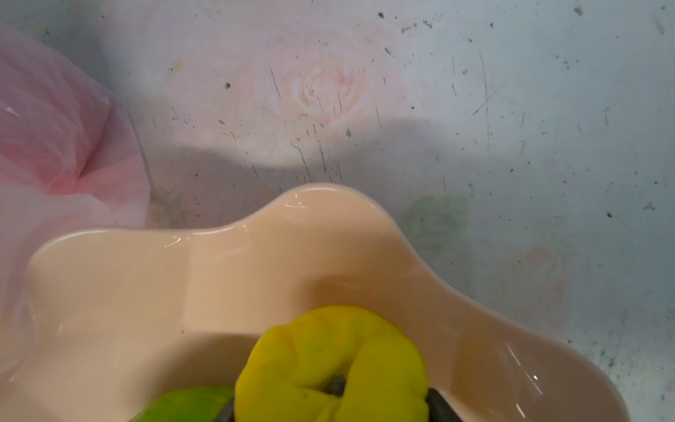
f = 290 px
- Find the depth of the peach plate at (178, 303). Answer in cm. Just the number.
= 12.2
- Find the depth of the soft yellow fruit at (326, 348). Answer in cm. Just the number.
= 8.6
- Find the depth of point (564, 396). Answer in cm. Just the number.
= 9.0
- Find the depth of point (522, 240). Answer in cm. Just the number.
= 15.9
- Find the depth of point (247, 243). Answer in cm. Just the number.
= 11.0
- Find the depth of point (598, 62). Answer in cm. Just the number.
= 17.1
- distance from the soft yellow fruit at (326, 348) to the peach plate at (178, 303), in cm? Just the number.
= 7.5
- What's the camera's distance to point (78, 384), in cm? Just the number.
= 11.3
